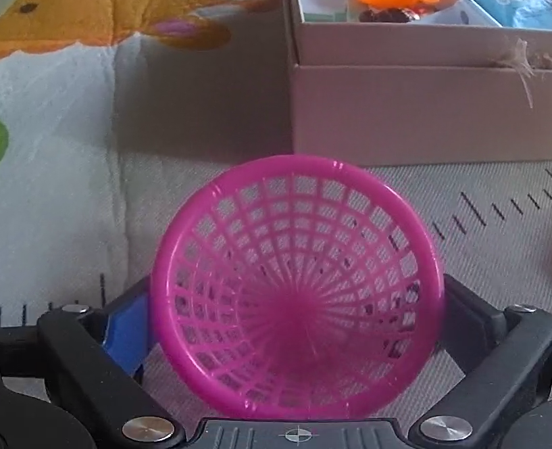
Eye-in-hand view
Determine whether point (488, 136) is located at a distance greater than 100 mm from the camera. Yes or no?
Yes.
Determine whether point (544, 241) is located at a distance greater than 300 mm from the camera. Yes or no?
No.
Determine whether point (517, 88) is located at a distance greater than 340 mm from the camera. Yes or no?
No.
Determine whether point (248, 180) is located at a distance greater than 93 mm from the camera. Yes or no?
Yes.
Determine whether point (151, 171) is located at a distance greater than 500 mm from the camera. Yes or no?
No.
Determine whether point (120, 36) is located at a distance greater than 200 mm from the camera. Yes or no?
Yes.
